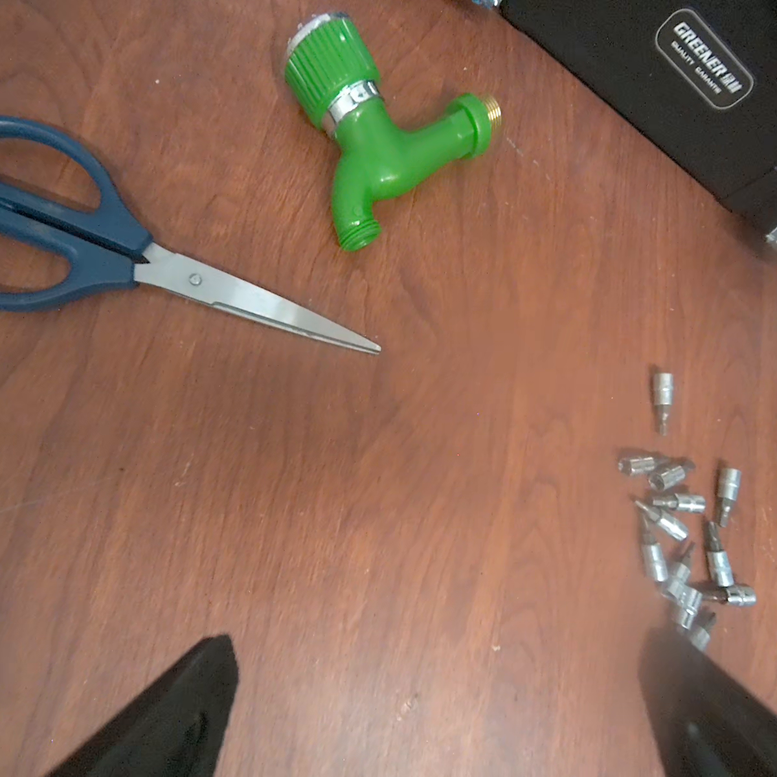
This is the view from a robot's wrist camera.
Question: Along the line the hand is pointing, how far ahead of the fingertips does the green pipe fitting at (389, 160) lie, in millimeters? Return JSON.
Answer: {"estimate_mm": 158}

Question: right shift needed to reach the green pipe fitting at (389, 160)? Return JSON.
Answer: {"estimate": false}

